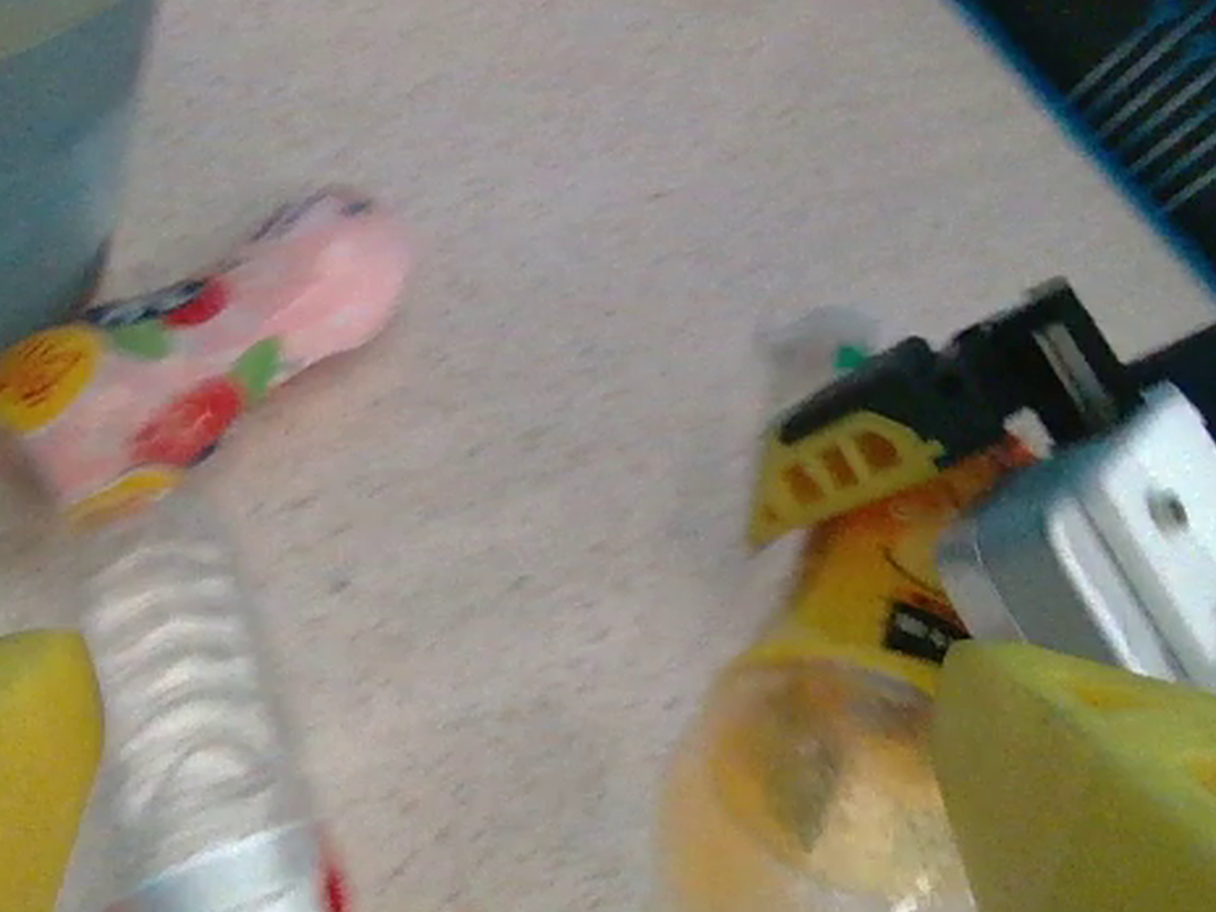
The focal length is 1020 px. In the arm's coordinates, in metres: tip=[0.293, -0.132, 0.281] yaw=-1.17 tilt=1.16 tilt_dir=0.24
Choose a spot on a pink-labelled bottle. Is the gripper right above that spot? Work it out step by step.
Pink-labelled bottle: pixel (197, 360)
Spot straight below the gripper: below the image
Offset right in the image ≈ -0.037 m
Offset up in the image ≈ 0.164 m
Image right, in the arm's axes = (cos(yaw), sin(yaw)) = (cos(-1.17), sin(-1.17)) = (0.390, -0.921)
Image up, in the arm's axes = (-sin(yaw), cos(yaw)) = (0.921, 0.390)
Move = offset right × image right + offset up × image up = -0.037 × (0.390, -0.921) + 0.164 × (0.921, 0.390) = (0.137, 0.098) m
Target = tip + move = (0.293, -0.132) + (0.137, 0.098) = (0.430, -0.034) m
Length of the move = √(0.137² + 0.098²) = 0.168 m
Lined up (within 0.02 m)? 0.168 ≥ 0.02, so no
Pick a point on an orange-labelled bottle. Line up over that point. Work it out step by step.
Orange-labelled bottle: pixel (853, 742)
Spot straight below the gripper: below the image
Offset right in the image ≈ 0.100 m
Offset up in the image ≈ 0.026 m
Image right, in the arm's axes = (cos(yaw), sin(yaw)) = (cos(-1.17), sin(-1.17)) = (0.390, -0.921)
Image up, in the arm's axes = (-sin(yaw), cos(yaw)) = (0.921, 0.390)
Move = offset right × image right + offset up × image up = 0.100 × (0.390, -0.921) + 0.026 × (0.921, 0.390) = (0.063, -0.082) m
Target = tip + move = (0.293, -0.132) + (0.063, -0.082) = (0.356, -0.214) m
Length of the move = √(0.063² + (-0.082)²) = 0.103 m
Lined up before moving (within 0.02 m)? 0.103 ≥ 0.02, so no
